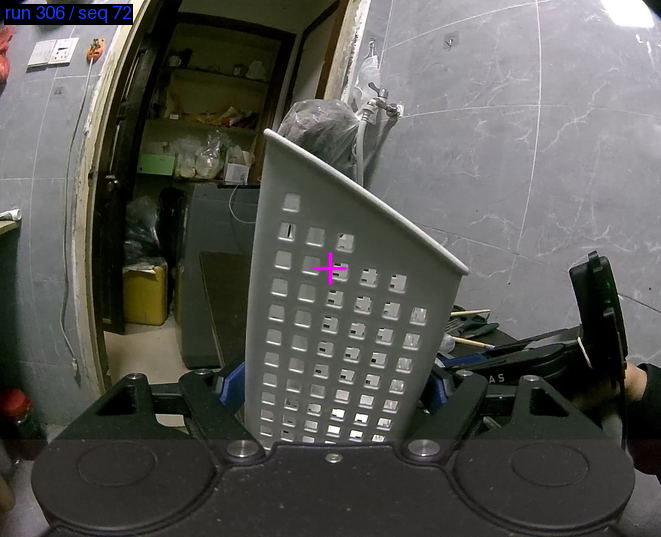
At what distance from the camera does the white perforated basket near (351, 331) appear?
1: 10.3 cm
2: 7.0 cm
1

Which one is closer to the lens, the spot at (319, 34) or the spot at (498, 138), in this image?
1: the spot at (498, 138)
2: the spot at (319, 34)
1

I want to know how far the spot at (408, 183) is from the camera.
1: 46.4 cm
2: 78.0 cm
2

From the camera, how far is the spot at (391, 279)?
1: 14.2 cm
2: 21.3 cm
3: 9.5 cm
3

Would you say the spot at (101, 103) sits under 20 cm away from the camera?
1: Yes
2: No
2

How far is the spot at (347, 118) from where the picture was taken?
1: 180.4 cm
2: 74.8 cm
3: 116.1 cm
2

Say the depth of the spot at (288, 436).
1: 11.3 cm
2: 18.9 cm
1

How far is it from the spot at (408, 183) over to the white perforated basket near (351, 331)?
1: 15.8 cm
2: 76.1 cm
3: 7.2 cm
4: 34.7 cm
2

